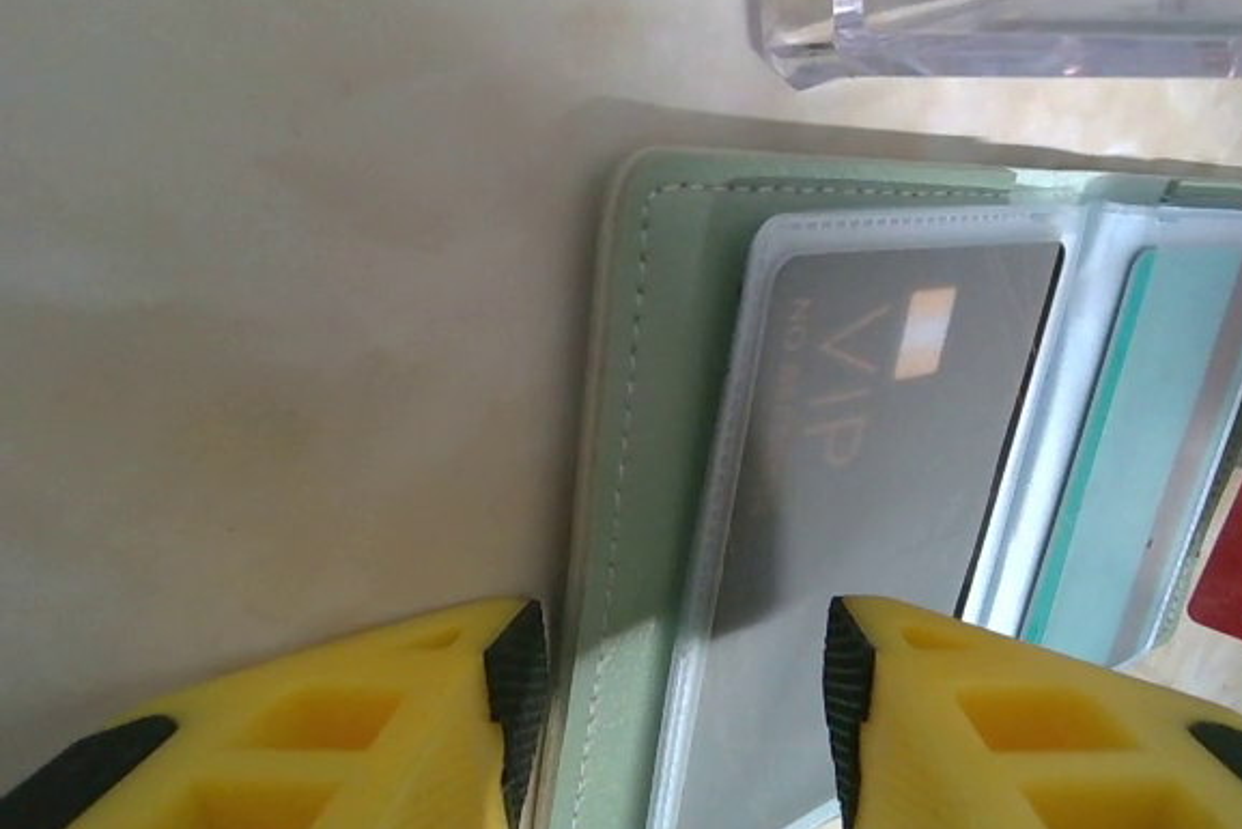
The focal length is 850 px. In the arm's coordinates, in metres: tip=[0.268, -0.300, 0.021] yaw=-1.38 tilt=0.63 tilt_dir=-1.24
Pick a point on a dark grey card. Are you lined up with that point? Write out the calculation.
Dark grey card: at (885, 425)
Where the gripper would land if it went straight down: (673, 625)
Gap right in the image ≈ 0.030 m
Gap up in the image ≈ 0.018 m
Image right, in the arm's axes = (cos(yaw), sin(yaw)) = (cos(-1.38), sin(-1.38)) = (0.190, -0.982)
Image up, in the arm's axes = (-sin(yaw), cos(yaw)) = (0.982, 0.190)
Move = gap right · image right + gap up · image up = 0.030 · (0.190, -0.982) + 0.018 · (0.982, 0.190) = (0.023, -0.026) m
Goal = tip + move = (0.268, -0.300) + (0.023, -0.026) = (0.291, -0.326) m
Length of the move = √(0.023² + (-0.026)²) = 0.035 m
Lined up (within 0.02 m)? 0.035 ≥ 0.02, so no
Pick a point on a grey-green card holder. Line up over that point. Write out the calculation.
Grey-green card holder: at (646, 444)
Where the gripper would land if it went straight down: (673, 625)
Gap right in the image ≈ -0.002 m
Gap up in the image ≈ 0.023 m
Image right, in the arm's axes = (cos(yaw), sin(yaw)) = (cos(-1.38), sin(-1.38)) = (0.190, -0.982)
Image up, in the arm's axes = (-sin(yaw), cos(yaw)) = (0.982, 0.190)
Move = gap right · image right + gap up · image up = -0.002 · (0.190, -0.982) + 0.023 · (0.982, 0.190) = (0.022, 0.006) m
Goal = tip + move = (0.268, -0.300) + (0.022, 0.006) = (0.290, -0.294) m
Length of the move = √(0.022² + 0.006²) = 0.023 m
Already lined up (within 0.02 m)? 0.023 ≥ 0.02, so no
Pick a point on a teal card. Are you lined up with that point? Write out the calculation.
Teal card: at (1163, 444)
Where the gripper would land if it went straight down: (673, 625)
Gap right in the image ≈ 0.109 m
Gap up in the image ≈ -0.011 m (measured parallel to the ground, though from here the point appears above the landing spot)
Image right, in the arm's axes = (cos(yaw), sin(yaw)) = (cos(-1.38), sin(-1.38)) = (0.190, -0.982)
Image up, in the arm's axes = (-sin(yaw), cos(yaw)) = (0.982, 0.190)
Move = gap right · image right + gap up · image up = 0.109 · (0.190, -0.982) + (-0.011) · (0.982, 0.190) = (0.010, -0.109) m
Goal = tip + move = (0.268, -0.300) + (0.010, -0.109) = (0.278, -0.409) m
Length of the move = √(0.010² + (-0.109)²) = 0.109 m
Lined up (within 0.02 m)? 0.109 ≥ 0.02, so no
